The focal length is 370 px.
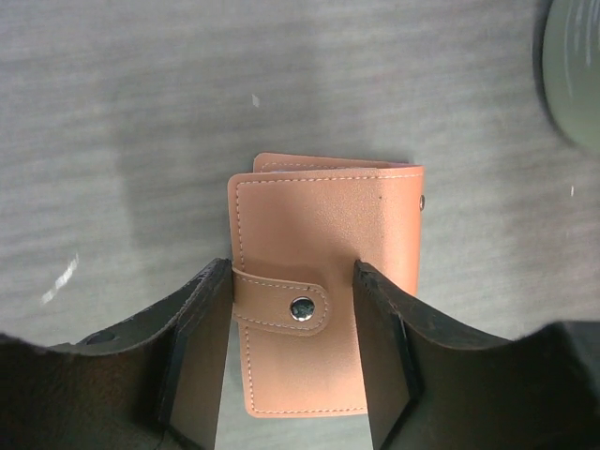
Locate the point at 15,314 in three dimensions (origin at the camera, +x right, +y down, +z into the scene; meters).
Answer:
(-0.123, 0.038, 0.156)

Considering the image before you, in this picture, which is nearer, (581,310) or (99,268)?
(99,268)

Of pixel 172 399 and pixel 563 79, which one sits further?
pixel 563 79

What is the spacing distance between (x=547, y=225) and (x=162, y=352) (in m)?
0.178

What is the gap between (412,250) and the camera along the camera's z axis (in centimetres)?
14.7

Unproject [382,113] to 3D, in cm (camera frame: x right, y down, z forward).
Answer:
(3.5, -4.9, 15.9)

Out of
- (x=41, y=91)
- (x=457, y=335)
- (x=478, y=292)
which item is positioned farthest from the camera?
(x=478, y=292)

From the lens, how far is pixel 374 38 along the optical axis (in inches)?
6.06

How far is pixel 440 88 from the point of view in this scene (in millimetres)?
159

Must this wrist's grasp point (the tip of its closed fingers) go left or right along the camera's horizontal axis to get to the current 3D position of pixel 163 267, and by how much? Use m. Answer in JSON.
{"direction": "left", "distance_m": 0.056}

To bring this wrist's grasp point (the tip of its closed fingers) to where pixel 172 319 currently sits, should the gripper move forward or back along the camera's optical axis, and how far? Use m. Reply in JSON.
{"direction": "back", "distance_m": 0.062}

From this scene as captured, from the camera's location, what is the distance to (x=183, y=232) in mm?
158

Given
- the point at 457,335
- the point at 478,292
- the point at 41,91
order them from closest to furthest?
the point at 457,335 < the point at 41,91 < the point at 478,292

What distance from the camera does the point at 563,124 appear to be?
0.156 meters

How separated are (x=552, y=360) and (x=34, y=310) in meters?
0.186

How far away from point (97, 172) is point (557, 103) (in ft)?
0.635

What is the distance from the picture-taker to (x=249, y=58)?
15.1cm

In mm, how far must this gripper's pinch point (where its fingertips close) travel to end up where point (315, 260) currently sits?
12

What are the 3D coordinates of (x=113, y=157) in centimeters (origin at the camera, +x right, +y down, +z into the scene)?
(-7.7, -2.8, 15.1)

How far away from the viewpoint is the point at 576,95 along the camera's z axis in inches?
5.57

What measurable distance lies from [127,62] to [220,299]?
102 mm

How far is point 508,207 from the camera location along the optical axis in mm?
170

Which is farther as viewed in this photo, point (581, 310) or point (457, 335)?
point (581, 310)

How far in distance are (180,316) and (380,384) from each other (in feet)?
0.185

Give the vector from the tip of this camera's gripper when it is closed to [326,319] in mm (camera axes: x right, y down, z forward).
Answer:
(13, 17, -8)

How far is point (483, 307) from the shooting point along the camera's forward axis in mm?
177

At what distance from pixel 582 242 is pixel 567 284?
0.071ft
